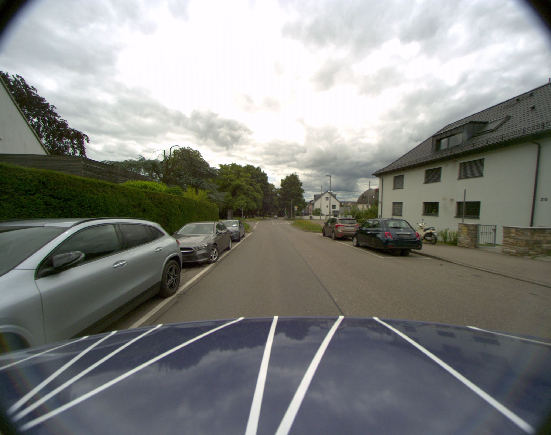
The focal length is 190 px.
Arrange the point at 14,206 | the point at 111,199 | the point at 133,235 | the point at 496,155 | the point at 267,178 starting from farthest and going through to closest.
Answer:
the point at 267,178, the point at 496,155, the point at 111,199, the point at 14,206, the point at 133,235

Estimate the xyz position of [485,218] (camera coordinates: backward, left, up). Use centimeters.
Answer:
(-1235, -1336, 10)

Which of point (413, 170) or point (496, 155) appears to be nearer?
point (496, 155)

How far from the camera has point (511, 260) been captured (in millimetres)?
7088

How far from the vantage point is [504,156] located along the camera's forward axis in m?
11.3

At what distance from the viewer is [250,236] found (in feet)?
54.9

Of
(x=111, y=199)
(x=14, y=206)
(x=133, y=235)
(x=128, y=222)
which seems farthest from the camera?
(x=128, y=222)

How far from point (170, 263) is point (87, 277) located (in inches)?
65.9

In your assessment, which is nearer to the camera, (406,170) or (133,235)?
(133,235)

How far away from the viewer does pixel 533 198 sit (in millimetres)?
10183

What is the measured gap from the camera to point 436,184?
15711 mm

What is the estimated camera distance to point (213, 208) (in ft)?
58.6

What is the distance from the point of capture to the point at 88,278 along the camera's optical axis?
2.27 meters

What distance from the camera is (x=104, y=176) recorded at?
38.4 feet

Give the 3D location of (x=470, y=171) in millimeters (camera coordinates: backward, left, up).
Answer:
(-13367, -13382, 3333)

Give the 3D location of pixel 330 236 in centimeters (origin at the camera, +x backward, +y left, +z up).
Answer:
(-1376, -386, -120)

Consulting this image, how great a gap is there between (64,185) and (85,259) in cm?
388

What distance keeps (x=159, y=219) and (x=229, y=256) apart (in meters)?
4.02

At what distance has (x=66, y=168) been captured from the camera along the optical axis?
9.83 metres

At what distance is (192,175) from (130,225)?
22974 millimetres

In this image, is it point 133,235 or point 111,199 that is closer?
point 133,235

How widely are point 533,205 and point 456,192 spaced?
13.9 feet

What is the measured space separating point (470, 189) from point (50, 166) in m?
24.8
